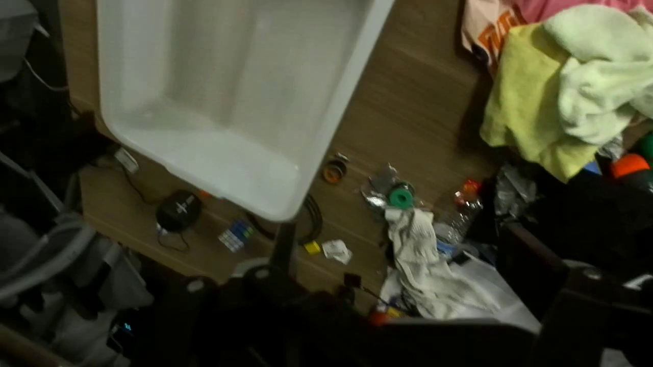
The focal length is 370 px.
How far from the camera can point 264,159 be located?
1.695 feet

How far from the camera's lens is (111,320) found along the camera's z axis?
99.37 inches

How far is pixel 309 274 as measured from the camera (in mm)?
1045

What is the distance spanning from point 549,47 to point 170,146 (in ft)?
1.732

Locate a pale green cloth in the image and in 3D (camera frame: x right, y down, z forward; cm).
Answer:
[597, 96], at (33.4, -11.1, 46.5)

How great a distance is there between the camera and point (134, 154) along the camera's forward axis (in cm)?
99.6

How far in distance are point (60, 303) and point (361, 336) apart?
10.558ft

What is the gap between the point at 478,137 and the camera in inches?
27.43

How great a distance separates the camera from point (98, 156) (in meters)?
0.931

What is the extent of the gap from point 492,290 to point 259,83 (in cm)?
67.7

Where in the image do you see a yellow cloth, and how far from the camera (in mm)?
(525, 101), 547 mm

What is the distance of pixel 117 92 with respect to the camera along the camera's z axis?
45.2cm

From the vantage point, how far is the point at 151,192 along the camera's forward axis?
41.70 inches

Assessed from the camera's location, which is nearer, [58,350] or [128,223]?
[128,223]

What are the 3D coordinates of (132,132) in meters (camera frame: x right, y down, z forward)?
(-0.249, -0.068, 0.479)

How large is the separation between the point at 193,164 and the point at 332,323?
430mm

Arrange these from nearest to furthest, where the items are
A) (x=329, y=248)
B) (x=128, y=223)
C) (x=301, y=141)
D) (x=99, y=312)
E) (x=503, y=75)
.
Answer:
(x=301, y=141), (x=503, y=75), (x=329, y=248), (x=128, y=223), (x=99, y=312)

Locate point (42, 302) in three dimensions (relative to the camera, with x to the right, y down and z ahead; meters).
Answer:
(-1.503, 0.614, 1.973)

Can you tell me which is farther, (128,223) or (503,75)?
(128,223)
